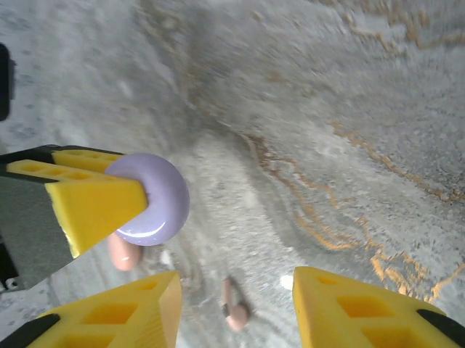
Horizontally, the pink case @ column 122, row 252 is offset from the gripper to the left.
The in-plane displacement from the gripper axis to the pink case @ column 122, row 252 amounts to 11.5 cm left and 12.5 cm down.
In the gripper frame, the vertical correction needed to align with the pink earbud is 9.0 cm down.
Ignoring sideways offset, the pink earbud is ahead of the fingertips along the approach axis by 6.3 cm.
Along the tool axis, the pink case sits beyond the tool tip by 16.0 cm.
